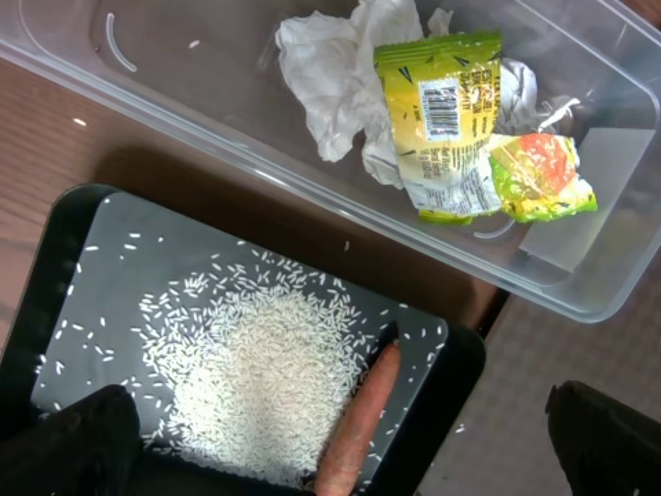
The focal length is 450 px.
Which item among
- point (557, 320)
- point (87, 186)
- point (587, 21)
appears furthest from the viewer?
point (557, 320)

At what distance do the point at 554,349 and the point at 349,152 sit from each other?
22.1 cm

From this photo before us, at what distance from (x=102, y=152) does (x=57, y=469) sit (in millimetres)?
231

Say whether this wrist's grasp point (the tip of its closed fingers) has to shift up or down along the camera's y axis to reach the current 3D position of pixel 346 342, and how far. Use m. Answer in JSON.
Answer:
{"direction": "down", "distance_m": 0.032}

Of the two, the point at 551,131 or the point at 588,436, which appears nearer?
the point at 588,436

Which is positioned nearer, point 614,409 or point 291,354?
point 614,409

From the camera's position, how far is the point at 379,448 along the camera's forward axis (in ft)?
1.11

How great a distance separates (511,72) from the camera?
0.856ft

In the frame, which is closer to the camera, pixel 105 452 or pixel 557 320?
pixel 105 452

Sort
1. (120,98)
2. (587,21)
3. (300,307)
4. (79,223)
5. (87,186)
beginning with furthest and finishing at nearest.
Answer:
(300,307) → (79,223) → (87,186) → (587,21) → (120,98)

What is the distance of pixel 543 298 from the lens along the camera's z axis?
223 mm

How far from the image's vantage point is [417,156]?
0.24 meters

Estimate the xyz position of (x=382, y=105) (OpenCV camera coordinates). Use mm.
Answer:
(27, -73, 230)

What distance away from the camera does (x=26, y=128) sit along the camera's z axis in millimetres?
256

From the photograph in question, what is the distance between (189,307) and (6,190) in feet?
0.41

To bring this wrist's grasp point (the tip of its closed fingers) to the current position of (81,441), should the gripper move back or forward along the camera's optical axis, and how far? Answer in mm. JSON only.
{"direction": "back", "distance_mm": 17}

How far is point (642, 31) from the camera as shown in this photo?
7.75 inches

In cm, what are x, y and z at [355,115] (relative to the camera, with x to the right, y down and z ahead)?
(1.4, -7.3, 24.7)

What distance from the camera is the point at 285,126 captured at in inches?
10.78

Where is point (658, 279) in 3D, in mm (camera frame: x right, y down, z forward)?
(256, 24, 341)

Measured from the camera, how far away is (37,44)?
16.7cm

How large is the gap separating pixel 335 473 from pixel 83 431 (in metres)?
0.27

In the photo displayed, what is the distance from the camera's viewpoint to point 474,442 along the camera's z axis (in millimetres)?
352

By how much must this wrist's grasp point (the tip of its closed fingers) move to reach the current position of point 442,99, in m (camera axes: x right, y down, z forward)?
(0.052, -0.104, 0.115)

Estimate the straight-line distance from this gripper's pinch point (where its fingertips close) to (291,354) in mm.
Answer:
218

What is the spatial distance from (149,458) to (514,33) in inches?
14.06

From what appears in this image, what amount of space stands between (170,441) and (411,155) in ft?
0.83
